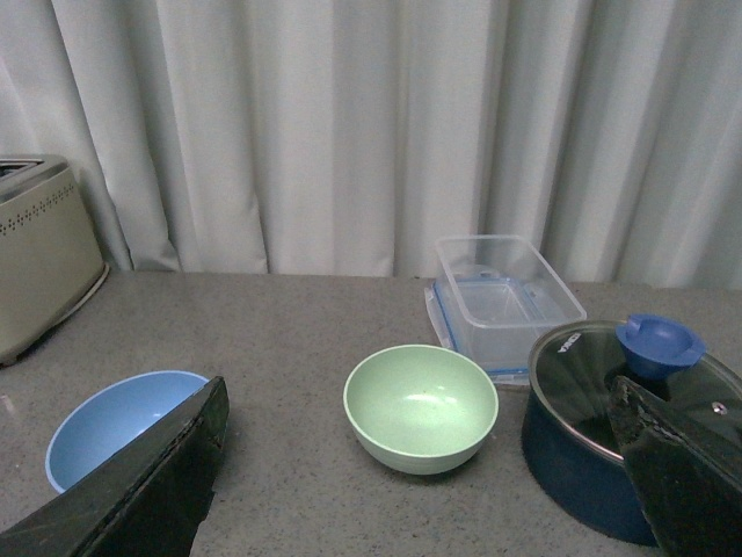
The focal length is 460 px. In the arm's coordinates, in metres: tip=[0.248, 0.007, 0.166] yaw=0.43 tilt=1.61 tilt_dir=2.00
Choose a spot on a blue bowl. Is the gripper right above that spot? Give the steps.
Blue bowl: at (107, 422)
Spot straight below the gripper: below the picture
Error right in the picture ≈ -0.248 m
Error up in the picture ≈ 0.223 m
Picture right, in the arm's axes = (cos(yaw), sin(yaw)) = (cos(0.43), sin(0.43)) = (0.909, 0.417)
Picture up, in the arm's axes = (-sin(yaw), cos(yaw)) = (-0.417, 0.909)
Move = error right × picture right + error up × picture up = -0.248 × (0.909, 0.417) + 0.223 × (-0.417, 0.909) = (-0.318, 0.099) m
New position = tip + move = (0.248, 0.007) + (-0.318, 0.099) = (-0.070, 0.106) m
Length of the move = √((-0.318)² + 0.099²) = 0.333 m
Lined up (within 0.02 m)? 0.333 ≥ 0.02, so no
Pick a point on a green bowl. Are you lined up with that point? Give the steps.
Green bowl: at (421, 403)
Spot straight below the gripper: below the picture
Error right in the picture ≈ 0.034 m
Error up in the picture ≈ 0.271 m
Picture right, in the arm's axes = (cos(yaw), sin(yaw)) = (cos(0.43), sin(0.43)) = (0.909, 0.417)
Picture up, in the arm's axes = (-sin(yaw), cos(yaw)) = (-0.417, 0.909)
Move = error right × picture right + error up × picture up = 0.034 × (0.909, 0.417) + 0.271 × (-0.417, 0.909) = (-0.082, 0.261) m
New position = tip + move = (0.248, 0.007) + (-0.082, 0.261) = (0.166, 0.268) m
Length of the move = √((-0.082)² + 0.261²) = 0.274 m
Lined up (within 0.02 m)? 0.274 ≥ 0.02, so no
